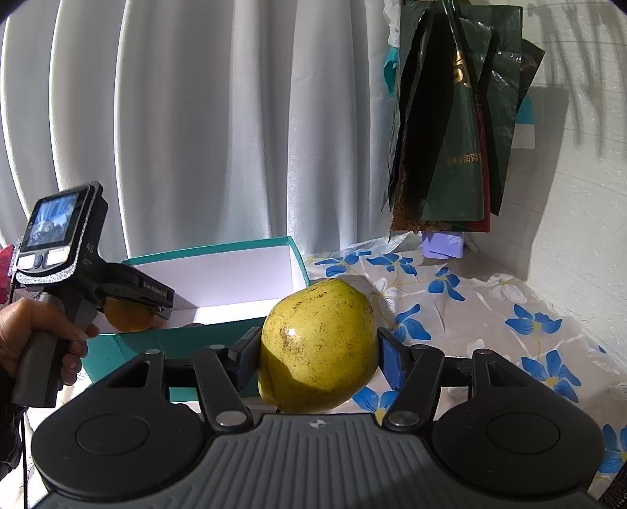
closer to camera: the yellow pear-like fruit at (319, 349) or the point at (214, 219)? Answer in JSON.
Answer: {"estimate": "yellow pear-like fruit at (319, 349)"}
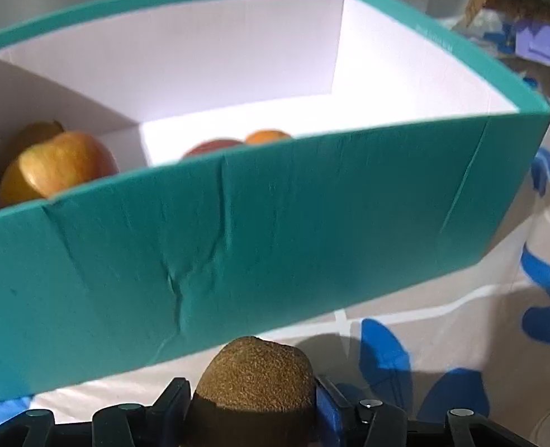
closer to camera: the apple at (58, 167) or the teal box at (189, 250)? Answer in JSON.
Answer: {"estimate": "teal box"}
